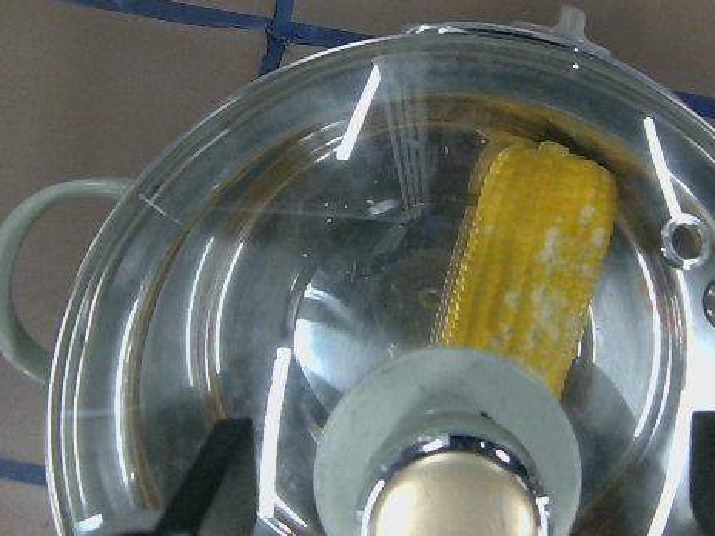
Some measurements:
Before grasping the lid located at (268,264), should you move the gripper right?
Nope.
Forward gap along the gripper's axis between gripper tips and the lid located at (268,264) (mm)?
Roughly 113 mm.
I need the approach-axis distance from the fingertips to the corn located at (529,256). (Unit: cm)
10.2 cm along the approach axis.
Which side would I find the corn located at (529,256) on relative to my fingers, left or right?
Right for the corn located at (529,256).
